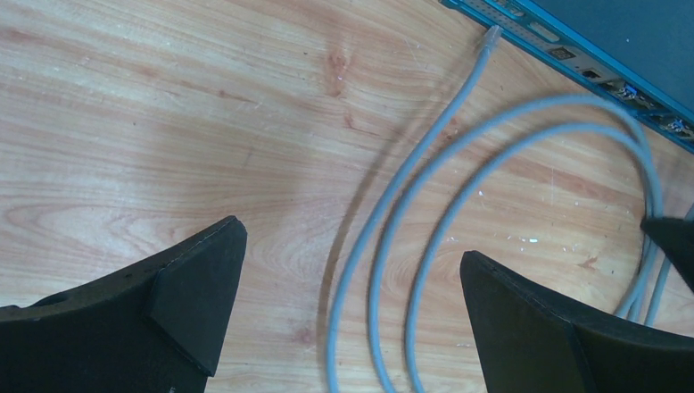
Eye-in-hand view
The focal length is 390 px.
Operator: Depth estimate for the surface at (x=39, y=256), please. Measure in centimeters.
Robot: The surface at (x=39, y=256) sits about 19.2 centimeters away.
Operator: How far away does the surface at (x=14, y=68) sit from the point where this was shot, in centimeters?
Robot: It's about 18.1 centimeters away.
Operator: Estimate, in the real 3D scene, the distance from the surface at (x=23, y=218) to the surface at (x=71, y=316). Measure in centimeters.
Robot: About 16.8 centimeters apart.
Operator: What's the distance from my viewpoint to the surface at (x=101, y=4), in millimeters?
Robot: Somewhere near 190 millimeters.
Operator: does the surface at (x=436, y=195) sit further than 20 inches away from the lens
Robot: No
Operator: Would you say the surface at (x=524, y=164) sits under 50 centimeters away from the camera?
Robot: Yes
